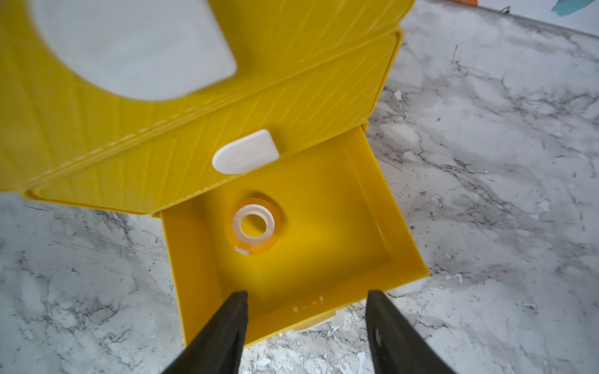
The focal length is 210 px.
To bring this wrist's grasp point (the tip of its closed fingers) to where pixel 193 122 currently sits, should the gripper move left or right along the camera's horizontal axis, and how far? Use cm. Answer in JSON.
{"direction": "left", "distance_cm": 5.0}

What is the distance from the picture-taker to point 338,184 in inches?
9.03

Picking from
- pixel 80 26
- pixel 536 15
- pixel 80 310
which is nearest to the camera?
pixel 80 26

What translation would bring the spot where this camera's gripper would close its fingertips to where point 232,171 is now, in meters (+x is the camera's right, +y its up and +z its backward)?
(-0.043, 0.059, -0.036)

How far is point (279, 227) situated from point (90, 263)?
21.9 centimetres

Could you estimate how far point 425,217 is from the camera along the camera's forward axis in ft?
0.709

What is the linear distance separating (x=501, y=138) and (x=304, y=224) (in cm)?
23.1

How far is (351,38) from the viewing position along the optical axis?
0.285 ft

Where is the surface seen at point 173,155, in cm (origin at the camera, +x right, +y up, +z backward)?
(-6.6, 1.5, -10.9)

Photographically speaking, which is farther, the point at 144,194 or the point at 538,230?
the point at 538,230

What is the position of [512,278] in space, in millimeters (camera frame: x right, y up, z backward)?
(198, -81, -196)

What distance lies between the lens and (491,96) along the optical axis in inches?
9.48

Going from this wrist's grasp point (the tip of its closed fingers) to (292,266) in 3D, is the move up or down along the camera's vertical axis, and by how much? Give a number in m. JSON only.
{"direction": "down", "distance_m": 0.027}

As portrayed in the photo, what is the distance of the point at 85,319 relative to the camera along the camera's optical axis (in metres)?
0.223

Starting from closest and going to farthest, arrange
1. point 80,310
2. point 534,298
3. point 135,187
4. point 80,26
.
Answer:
point 80,26 → point 135,187 → point 534,298 → point 80,310

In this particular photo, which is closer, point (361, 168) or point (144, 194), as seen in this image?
point (144, 194)

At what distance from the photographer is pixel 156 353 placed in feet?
0.684

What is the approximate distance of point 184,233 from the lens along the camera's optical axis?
0.625ft

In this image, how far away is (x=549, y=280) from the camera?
193mm

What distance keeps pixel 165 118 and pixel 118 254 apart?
0.767ft

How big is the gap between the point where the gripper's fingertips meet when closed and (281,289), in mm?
126

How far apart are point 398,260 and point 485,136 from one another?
165mm

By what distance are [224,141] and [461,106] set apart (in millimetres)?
266

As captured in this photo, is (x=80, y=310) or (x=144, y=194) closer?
(x=144, y=194)

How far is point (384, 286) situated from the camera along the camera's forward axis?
0.154 m

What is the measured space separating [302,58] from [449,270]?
0.731ft

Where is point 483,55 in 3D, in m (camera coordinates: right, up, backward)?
(0.222, 0.148, -0.255)
